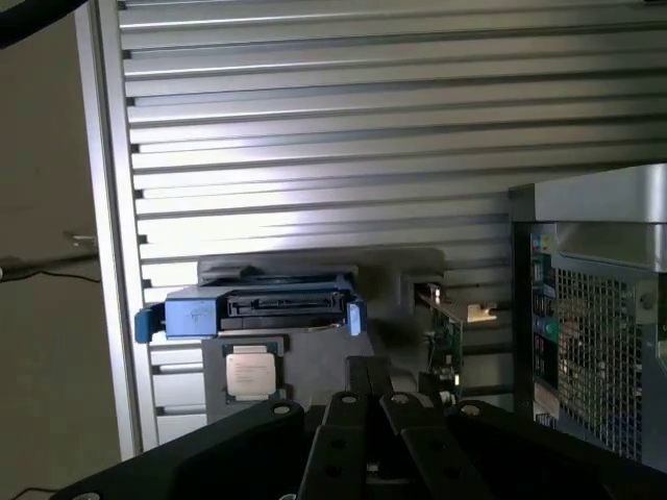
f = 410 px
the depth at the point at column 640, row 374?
Around 0.23 meters.
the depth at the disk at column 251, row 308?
Around 0.21 meters.
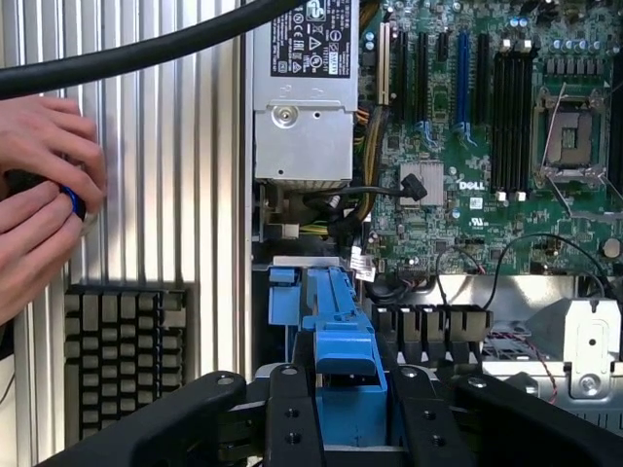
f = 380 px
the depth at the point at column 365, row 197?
Around 0.32 meters.
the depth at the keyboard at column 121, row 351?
Around 0.39 meters.
